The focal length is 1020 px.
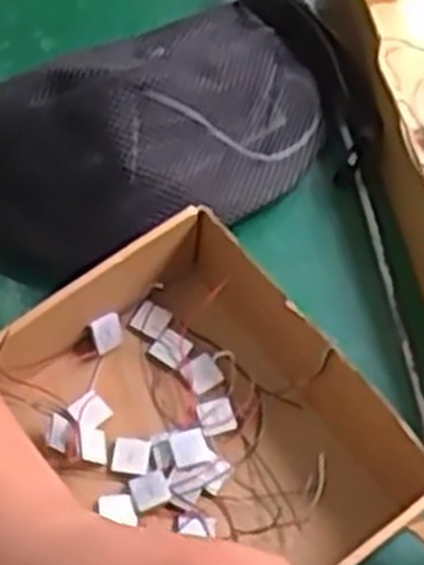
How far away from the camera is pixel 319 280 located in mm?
671

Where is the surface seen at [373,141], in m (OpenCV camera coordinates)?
(0.104, -0.091, 0.681)

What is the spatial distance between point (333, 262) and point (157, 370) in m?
0.142

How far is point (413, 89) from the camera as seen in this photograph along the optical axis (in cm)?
76.1

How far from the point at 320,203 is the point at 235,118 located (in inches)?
3.28

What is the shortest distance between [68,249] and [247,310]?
115mm

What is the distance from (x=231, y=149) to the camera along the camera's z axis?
0.668m

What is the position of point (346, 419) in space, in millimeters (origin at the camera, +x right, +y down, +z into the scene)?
(72, 74, 563)

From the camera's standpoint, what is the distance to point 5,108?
0.613m

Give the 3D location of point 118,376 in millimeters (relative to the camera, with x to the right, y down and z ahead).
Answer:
(-56, 57, 616)

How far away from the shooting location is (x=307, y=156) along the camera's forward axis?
697 mm

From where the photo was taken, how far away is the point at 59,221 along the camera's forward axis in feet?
2.034

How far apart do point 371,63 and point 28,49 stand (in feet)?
0.802

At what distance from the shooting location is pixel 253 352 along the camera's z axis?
2.045 ft

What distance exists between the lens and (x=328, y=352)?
1.864 ft

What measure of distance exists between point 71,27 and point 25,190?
0.183m

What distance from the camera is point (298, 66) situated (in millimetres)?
708
